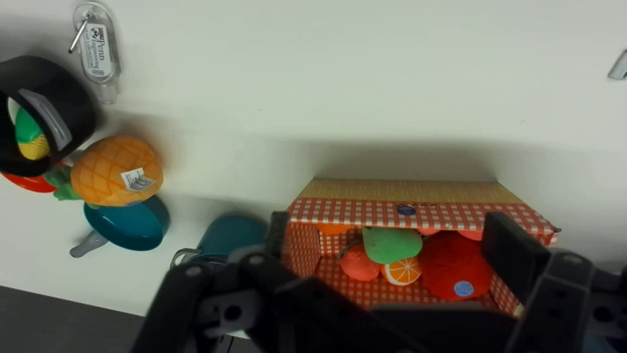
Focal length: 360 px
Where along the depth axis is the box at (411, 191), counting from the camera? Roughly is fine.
The scene depth at the box at (411, 191) is 40 cm.
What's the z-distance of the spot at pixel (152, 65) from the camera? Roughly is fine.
The estimated depth of the spot at pixel (152, 65) from the camera is 39 cm.
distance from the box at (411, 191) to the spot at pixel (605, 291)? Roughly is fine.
In the real scene, the box at (411, 191) and the spot at pixel (605, 291) are separated by 29 cm, point to point.
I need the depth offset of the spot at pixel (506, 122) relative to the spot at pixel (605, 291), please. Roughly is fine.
The front-to-back separation from the spot at pixel (605, 291) back to the spot at pixel (506, 122) is 26 cm.
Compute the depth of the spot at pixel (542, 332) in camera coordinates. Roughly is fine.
From the lens, the spot at pixel (542, 332) is about 8 cm away.
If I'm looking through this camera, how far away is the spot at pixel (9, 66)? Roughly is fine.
Relative to the camera, the spot at pixel (9, 66) sits at a depth of 37 cm.
